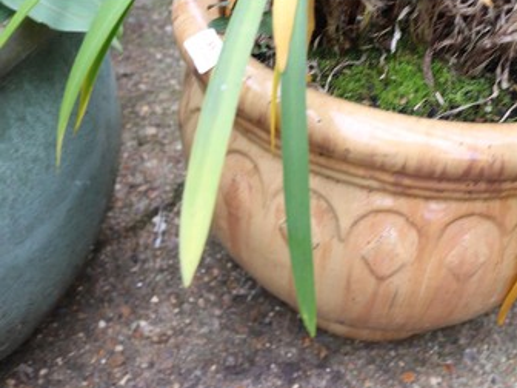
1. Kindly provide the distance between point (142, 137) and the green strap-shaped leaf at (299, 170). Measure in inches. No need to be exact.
Around 28 inches
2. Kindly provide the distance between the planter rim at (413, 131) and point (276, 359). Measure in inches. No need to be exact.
Around 16 inches
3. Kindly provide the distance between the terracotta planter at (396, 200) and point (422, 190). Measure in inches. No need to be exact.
Around 1 inch
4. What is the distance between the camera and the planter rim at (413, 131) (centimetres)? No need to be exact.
Around 111 centimetres
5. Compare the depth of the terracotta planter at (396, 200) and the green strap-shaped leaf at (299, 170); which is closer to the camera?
The green strap-shaped leaf
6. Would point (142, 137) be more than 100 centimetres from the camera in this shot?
Yes
